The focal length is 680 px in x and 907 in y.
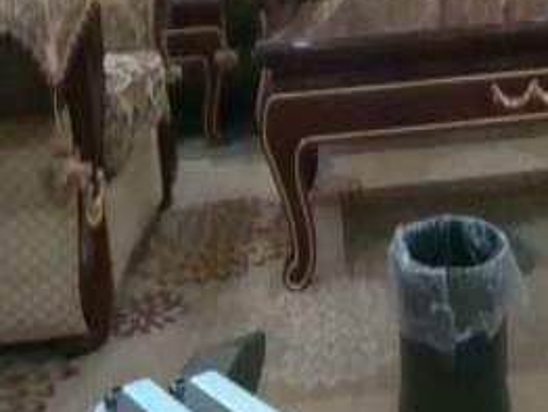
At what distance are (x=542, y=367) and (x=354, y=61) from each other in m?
0.723

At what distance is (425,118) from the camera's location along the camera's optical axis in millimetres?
1720

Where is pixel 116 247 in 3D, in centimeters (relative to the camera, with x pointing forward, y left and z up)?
(190.7, 40.3, -7.6)

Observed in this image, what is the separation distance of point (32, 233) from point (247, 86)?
1.404 meters

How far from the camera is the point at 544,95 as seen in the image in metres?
1.703

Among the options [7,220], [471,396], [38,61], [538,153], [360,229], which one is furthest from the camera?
[538,153]

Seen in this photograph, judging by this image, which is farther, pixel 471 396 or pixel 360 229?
pixel 360 229

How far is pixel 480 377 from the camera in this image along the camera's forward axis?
1226 mm

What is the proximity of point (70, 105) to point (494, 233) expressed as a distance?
3.167 ft

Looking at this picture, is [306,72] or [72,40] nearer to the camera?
[72,40]

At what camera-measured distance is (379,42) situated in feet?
5.522

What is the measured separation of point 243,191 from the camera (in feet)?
8.379

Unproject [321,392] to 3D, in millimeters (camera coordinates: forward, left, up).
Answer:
(1461, -107, -290)

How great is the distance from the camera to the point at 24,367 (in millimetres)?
1734

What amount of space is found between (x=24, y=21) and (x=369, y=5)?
124.9cm

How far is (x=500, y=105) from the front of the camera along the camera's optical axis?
169.3 cm

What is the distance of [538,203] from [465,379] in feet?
3.462

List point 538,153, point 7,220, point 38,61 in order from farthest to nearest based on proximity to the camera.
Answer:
point 538,153
point 7,220
point 38,61

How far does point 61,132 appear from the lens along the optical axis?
5.288 feet

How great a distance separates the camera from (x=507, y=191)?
2.240 m

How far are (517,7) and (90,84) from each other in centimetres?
116.4

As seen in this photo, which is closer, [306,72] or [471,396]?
[471,396]

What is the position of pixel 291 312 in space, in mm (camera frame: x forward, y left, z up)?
(1761, -55, -198)
